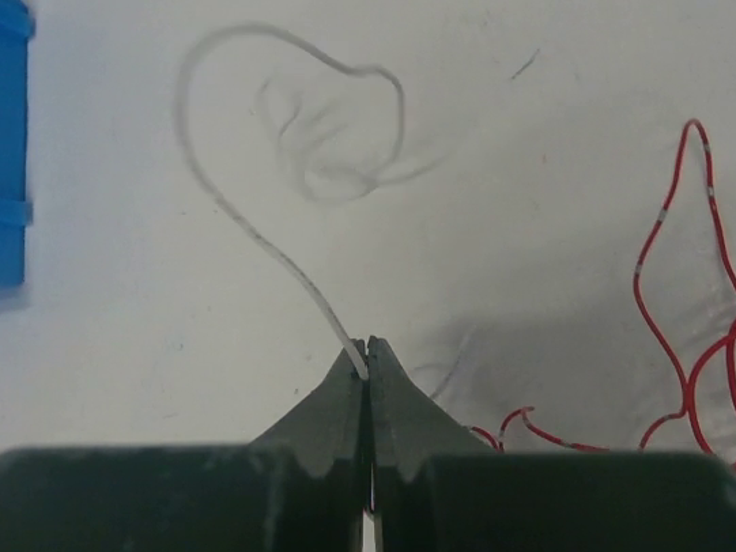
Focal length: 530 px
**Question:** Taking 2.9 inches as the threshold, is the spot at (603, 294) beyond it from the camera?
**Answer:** yes

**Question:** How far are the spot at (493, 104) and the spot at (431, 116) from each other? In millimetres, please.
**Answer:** I get 25 millimetres.

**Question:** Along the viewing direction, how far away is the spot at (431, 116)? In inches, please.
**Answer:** Its depth is about 8.3 inches.

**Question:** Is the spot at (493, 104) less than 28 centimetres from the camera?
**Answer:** yes

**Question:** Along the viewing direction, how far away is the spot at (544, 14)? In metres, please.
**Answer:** It's roughly 0.192 metres from the lens.

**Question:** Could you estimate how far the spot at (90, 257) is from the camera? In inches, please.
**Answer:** 12.7 inches or so.

